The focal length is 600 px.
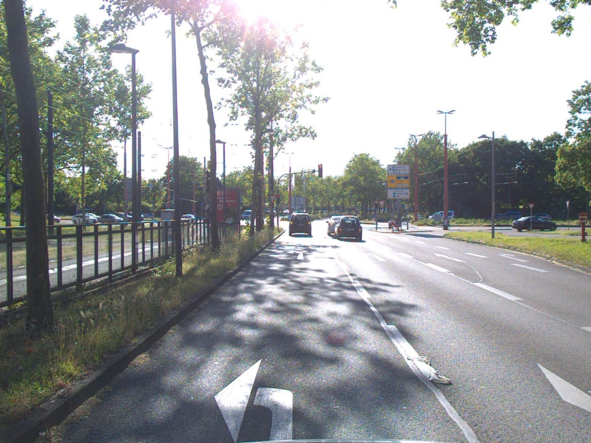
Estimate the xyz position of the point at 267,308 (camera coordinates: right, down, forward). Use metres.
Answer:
(-0.45, 1.38, 9.97)

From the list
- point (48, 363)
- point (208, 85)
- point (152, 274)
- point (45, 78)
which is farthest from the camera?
point (45, 78)

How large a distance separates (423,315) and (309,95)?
23.3 meters

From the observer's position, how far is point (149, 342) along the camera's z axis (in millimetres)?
6739

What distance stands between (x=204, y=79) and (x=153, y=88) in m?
33.0

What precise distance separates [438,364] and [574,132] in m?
45.2

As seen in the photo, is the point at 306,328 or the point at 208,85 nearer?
the point at 306,328

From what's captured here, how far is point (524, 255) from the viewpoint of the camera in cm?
2350

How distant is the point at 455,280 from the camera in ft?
49.1

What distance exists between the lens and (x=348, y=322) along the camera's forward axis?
28.7 feet

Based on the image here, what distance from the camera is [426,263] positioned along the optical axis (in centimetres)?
1990

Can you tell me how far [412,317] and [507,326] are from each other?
58.0 inches

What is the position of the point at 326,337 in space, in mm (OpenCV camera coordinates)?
(399, 1419, 7645)

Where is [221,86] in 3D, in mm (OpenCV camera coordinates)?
(-3457, -6005, 27953)

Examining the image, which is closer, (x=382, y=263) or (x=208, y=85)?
(x=208, y=85)

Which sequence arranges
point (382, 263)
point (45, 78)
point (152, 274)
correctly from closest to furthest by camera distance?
1. point (152, 274)
2. point (382, 263)
3. point (45, 78)

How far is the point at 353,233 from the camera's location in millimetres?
38662

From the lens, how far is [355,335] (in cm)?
783

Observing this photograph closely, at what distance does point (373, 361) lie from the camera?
6.47 m

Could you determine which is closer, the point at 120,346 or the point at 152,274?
the point at 120,346

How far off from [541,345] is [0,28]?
6.84 metres

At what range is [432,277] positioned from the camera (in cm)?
1541

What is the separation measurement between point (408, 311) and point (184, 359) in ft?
15.6
